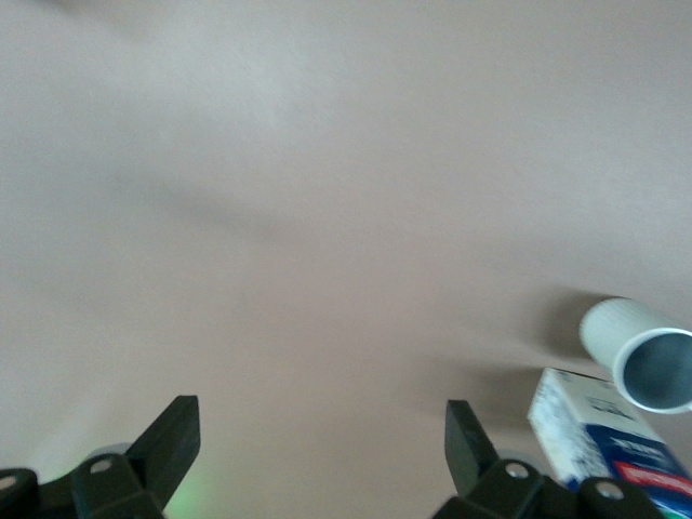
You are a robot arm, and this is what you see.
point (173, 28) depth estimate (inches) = 18.3
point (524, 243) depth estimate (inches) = 18.0
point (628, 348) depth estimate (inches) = 14.7
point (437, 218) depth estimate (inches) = 18.4
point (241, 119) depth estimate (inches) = 18.7
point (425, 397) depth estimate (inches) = 20.5
